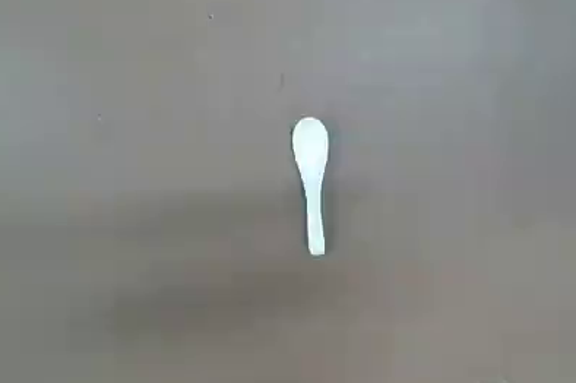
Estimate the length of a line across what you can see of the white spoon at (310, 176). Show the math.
Real span ~ 14.6 cm
Opposite edges: (310, 117), (310, 253)
Apparent span = 253 - 117 = 136 px
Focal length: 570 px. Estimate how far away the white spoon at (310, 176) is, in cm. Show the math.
Depth = focal length * real span / apparent span = 570 * 14.6 / 136 = 61.2 cm
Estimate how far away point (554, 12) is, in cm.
57.7
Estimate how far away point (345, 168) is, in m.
0.602
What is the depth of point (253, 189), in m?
0.605
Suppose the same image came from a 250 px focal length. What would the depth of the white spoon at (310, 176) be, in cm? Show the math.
Depth = focal length * real span / apparent span = 250 * 14.6 / 136 = 26.8 cm
